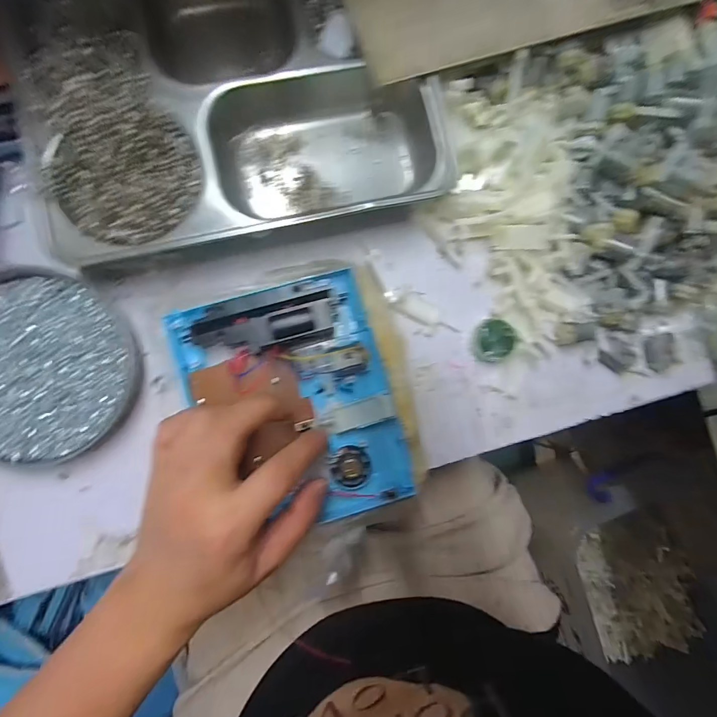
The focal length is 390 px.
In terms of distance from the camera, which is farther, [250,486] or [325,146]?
[325,146]

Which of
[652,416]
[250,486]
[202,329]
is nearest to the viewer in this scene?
[250,486]

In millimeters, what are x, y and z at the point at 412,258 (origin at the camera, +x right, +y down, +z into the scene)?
(44, -82, 317)

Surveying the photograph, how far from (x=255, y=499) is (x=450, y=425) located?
164 mm

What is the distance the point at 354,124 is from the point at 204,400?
0.25 metres

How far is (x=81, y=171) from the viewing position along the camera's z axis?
25.9cm

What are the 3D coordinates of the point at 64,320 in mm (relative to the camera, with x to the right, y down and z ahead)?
(-213, -28, 281)

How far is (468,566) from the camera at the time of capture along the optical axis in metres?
0.35

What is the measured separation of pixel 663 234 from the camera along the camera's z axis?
28.6 cm

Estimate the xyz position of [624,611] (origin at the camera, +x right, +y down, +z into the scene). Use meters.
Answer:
(0.560, 0.534, 0.818)

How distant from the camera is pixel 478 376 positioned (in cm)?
31.4

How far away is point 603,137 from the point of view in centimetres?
29.9

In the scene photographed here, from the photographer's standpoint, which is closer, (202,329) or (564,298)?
(202,329)

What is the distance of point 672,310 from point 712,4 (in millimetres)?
263

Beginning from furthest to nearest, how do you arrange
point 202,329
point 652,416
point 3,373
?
1. point 652,416
2. point 3,373
3. point 202,329

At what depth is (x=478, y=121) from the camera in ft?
1.02

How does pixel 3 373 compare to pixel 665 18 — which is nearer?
pixel 3 373

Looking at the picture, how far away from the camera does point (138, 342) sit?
29.5 centimetres

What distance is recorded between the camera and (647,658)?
2.650 ft

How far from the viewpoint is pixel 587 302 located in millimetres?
321

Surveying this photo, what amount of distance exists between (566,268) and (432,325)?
11.4cm

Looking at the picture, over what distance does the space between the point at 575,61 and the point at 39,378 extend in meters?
0.47

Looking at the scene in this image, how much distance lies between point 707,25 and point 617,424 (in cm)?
61.2
